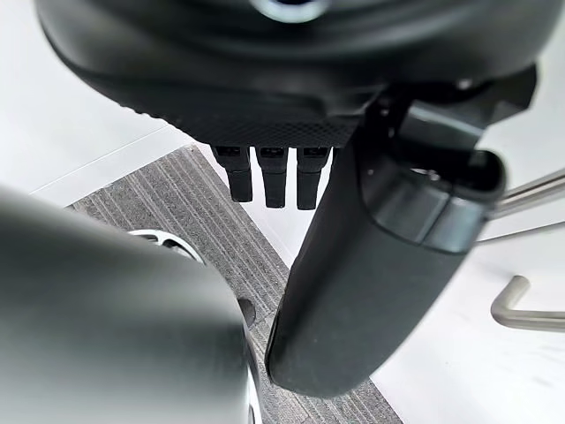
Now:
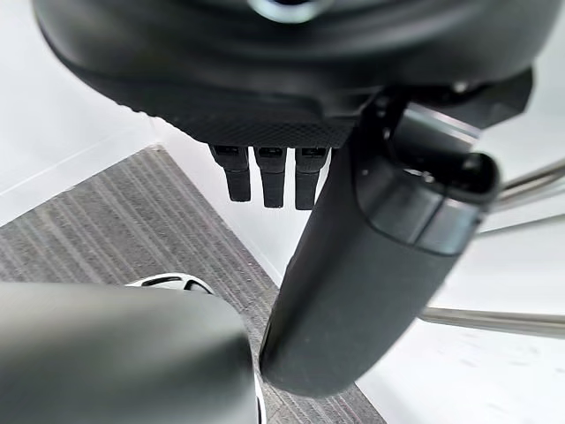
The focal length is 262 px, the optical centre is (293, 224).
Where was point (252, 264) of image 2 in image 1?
[280, 267]
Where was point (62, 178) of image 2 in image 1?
[101, 175]
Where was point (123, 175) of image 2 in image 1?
[158, 174]
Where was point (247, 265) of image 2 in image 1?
[275, 267]
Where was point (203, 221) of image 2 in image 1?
[232, 221]
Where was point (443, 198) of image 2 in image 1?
moved
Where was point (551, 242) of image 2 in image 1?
out of view
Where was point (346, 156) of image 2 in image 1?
on the gripper
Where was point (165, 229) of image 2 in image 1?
[195, 227]
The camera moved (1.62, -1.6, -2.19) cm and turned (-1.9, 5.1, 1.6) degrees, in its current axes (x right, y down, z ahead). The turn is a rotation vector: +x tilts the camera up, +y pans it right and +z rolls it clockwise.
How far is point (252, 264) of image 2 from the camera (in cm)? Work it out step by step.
In image 1: (280, 267)
Lens distortion: small
Without the rotation = (280, 267) rotated by (1.9, -5.1, -1.6) degrees = (258, 259)
Shift in x = 258 - 252 = 6 px, too small to triangulate
Estimated depth ~ 63.6 cm
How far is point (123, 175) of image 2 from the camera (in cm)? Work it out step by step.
In image 1: (158, 174)
Lens distortion: small
Without the rotation = (158, 174) rotated by (1.9, -5.1, -1.6) degrees = (124, 166)
Shift in y = 166 - 175 = -9 px, too small to triangulate
Estimated depth ~ 60.4 cm
